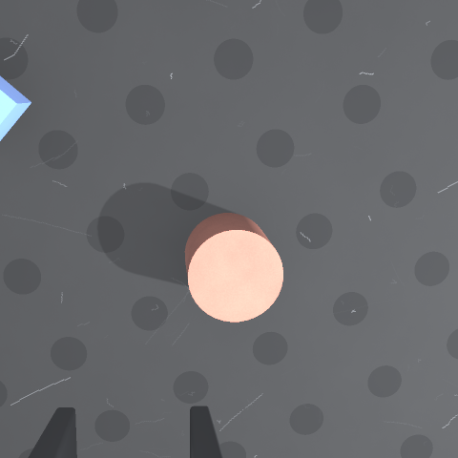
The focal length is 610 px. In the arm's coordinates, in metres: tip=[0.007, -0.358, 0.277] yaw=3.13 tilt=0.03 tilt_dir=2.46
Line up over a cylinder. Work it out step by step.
Cylinder: at (232, 267)
Spot straight below the gripper: (152, 218)
Offset right in the picture ~ 0.045 m
Offset up in the picture ~ -0.018 m
Picture right, in the arm's axes = (cos(yaw), sin(yaw)) = (cos(3.13), sin(3.13)) = (-1.000, 0.012)
Picture up, in the arm's axes = (-sin(yaw), cos(yaw)) = (-0.012, -1.000)
Move = offset right * picture right + offset up * picture up = 0.045 * (-1.000, 0.012) + (-0.018) * (-0.012, -1.000) = (-0.045, 0.019) m
Target = tip + move = (0.007, -0.358) + (-0.045, 0.019) = (-0.038, -0.339) m
Length of the move = sqrt((-0.045)**2 + 0.019**2) = 0.049 m
Lined up to begin with (within 0.02 m)? 0.049 >= 0.02, so no
